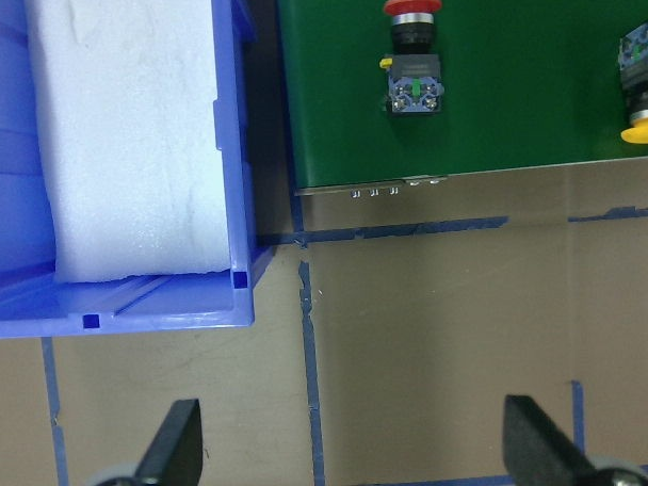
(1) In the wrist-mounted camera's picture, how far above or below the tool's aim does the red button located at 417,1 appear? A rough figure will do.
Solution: Jog 0.19 m up.
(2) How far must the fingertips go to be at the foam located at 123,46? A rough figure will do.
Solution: Something like 0.35 m.
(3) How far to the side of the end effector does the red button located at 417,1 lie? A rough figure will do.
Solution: 0.06 m to the right.
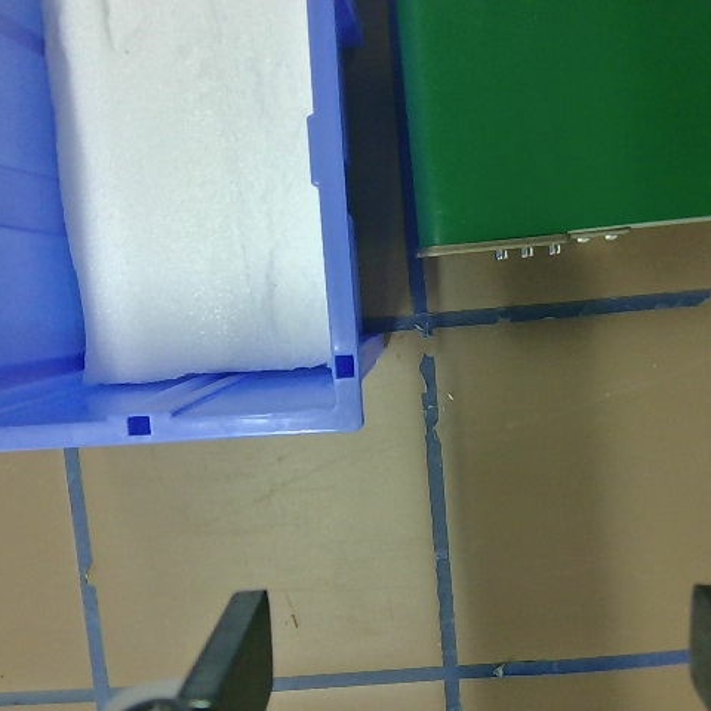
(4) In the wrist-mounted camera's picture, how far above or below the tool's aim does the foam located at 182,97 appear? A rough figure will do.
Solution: Jog 0.18 m up.
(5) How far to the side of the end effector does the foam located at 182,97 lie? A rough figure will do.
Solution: 0.15 m to the left.
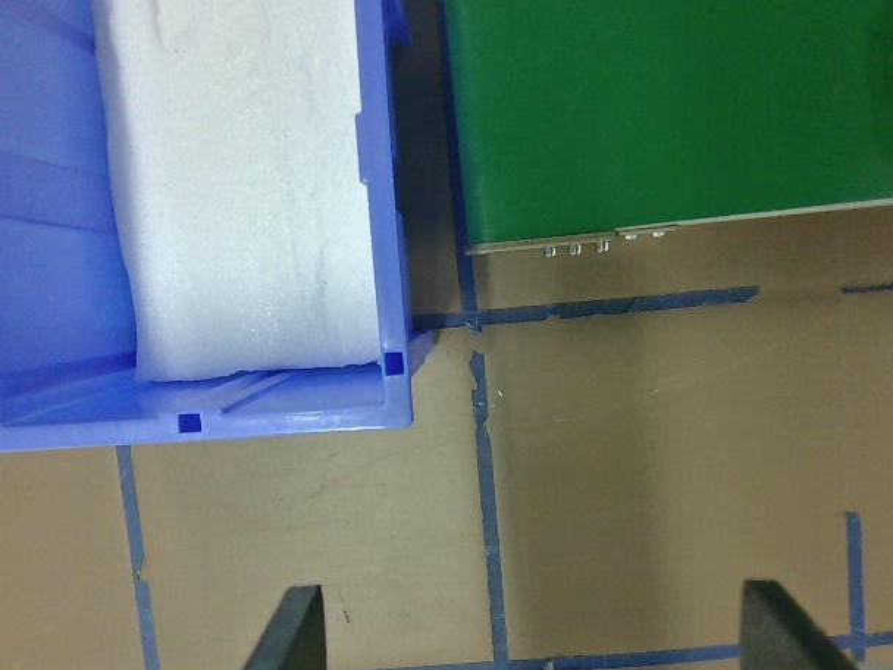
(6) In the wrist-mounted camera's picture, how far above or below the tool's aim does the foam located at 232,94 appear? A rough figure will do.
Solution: Jog 0.18 m up.
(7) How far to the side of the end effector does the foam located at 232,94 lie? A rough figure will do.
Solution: 0.16 m to the left.
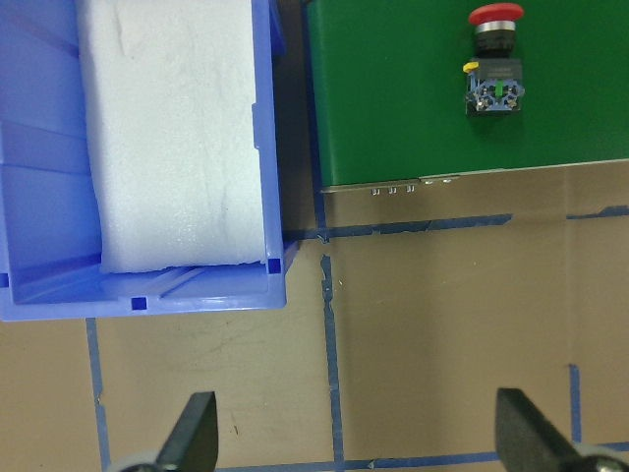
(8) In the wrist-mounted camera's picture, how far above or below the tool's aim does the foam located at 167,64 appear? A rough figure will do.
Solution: Jog 0.18 m up.
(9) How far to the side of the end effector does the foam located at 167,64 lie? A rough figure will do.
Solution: 0.15 m to the left.
